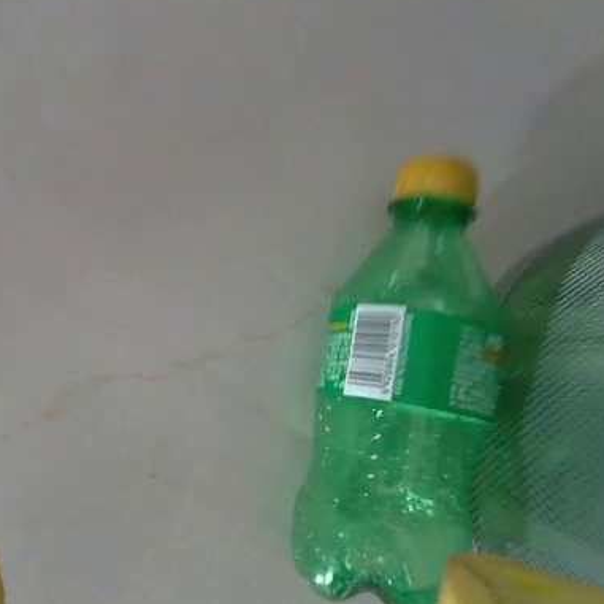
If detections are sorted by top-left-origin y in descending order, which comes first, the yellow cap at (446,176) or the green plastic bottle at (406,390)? the green plastic bottle
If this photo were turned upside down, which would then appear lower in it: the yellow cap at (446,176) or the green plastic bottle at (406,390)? the yellow cap
